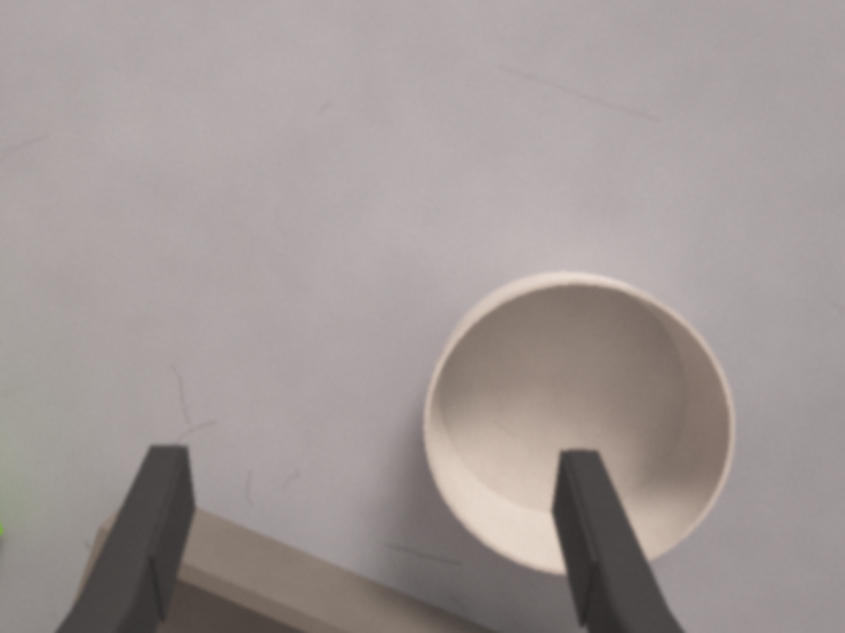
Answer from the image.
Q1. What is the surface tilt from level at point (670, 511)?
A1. about 87°

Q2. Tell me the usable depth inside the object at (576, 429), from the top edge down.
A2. about 2.4 centimeters

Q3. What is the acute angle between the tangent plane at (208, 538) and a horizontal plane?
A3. about 90°

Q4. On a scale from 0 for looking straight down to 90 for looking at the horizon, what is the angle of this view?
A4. about 11°

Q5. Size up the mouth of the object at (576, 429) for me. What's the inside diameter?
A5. about 6.2 centimeters

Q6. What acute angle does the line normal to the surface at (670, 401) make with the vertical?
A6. about 0°

